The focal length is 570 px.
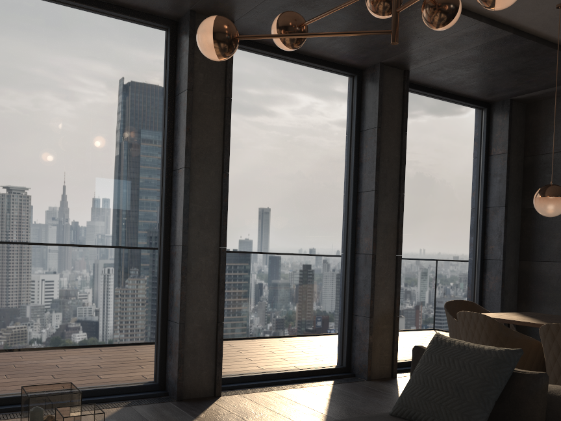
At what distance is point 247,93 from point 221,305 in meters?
1.87

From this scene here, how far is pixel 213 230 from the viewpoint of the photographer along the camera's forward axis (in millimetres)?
4592

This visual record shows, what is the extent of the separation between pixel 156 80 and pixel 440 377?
325 centimetres

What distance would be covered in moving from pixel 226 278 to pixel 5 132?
2.02 m

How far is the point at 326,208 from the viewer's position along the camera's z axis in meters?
5.52

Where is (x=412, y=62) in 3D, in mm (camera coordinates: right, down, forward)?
(1238, -1373, 5527)

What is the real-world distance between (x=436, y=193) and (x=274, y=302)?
232 centimetres

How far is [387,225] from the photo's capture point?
5559mm

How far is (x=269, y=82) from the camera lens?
525cm

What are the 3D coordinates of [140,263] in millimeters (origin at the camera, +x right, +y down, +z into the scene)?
(-1110, 420, 4538)

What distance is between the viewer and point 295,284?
529cm

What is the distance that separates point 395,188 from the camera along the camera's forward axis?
563cm

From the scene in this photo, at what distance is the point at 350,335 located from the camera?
555 centimetres

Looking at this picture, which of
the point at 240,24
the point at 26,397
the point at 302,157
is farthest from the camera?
the point at 302,157

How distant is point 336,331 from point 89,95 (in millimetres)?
3033

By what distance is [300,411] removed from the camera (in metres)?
4.15

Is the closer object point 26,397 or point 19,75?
point 26,397

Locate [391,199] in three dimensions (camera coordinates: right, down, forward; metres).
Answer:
(1.08, -0.10, 5.60)

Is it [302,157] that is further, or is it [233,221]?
[302,157]

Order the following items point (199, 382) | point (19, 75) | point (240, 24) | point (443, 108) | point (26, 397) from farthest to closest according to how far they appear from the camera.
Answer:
1. point (443, 108)
2. point (240, 24)
3. point (199, 382)
4. point (19, 75)
5. point (26, 397)

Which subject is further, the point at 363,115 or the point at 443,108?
the point at 443,108

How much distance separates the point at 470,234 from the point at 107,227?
412cm

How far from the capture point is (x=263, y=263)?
5128mm
